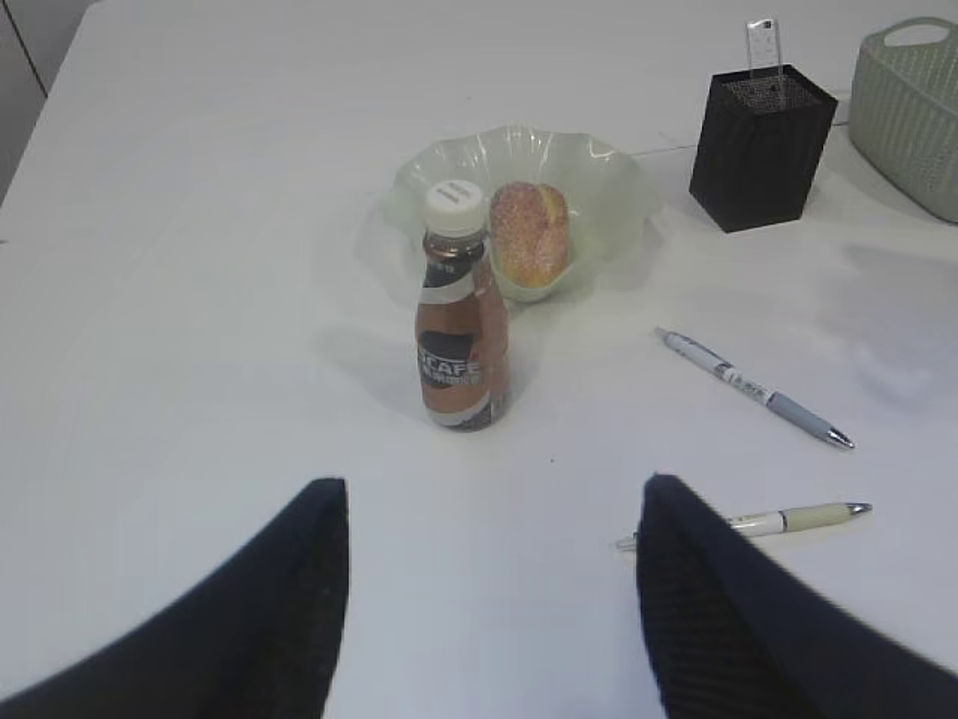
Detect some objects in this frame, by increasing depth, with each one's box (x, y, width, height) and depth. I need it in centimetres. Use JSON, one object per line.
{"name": "brown coffee bottle", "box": [416, 180, 93, 250], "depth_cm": 41.8}
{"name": "silver pen", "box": [615, 503, 258, 48], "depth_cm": 42.4}
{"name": "silver pen", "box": [656, 328, 199, 121], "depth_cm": 51.9}
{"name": "bread roll", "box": [491, 183, 79, 105], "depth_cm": 55.0}
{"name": "black mesh pen holder", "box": [690, 64, 147, 168], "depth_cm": 57.0}
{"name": "pale green bowl", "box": [388, 126, 272, 177], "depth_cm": 62.7}
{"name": "green plastic basket", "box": [849, 16, 109, 206], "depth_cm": 63.7}

